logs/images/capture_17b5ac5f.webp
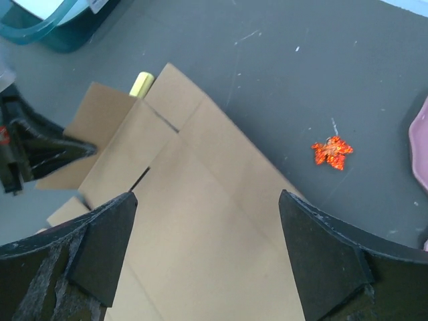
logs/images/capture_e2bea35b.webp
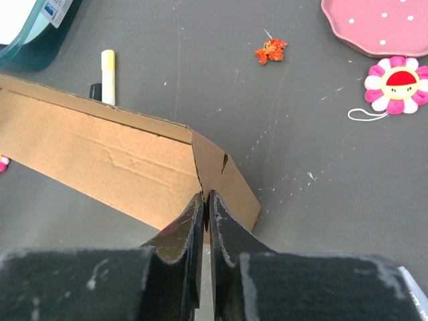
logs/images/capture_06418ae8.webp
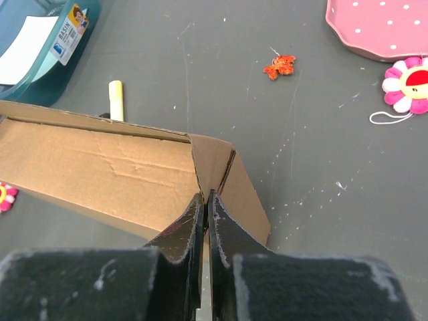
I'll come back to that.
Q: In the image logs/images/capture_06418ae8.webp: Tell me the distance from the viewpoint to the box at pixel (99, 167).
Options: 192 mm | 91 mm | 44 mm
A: 192 mm
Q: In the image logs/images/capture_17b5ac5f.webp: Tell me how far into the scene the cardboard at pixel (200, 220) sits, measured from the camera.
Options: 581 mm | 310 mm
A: 310 mm
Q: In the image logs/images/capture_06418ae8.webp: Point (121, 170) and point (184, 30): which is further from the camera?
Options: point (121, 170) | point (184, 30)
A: point (184, 30)
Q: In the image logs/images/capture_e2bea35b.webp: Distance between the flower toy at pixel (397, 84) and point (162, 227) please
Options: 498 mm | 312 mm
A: 312 mm
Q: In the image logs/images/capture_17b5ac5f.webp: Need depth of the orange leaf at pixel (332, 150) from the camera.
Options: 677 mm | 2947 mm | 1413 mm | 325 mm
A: 325 mm
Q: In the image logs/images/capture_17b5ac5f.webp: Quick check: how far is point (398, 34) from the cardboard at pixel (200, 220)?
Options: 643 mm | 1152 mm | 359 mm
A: 359 mm
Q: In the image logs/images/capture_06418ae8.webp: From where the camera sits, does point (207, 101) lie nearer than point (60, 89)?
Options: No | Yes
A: Yes
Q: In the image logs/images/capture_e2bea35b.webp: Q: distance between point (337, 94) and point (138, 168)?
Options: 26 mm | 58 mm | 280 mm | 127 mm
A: 280 mm
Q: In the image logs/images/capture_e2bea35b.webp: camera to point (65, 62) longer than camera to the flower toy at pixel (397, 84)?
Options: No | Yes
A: Yes
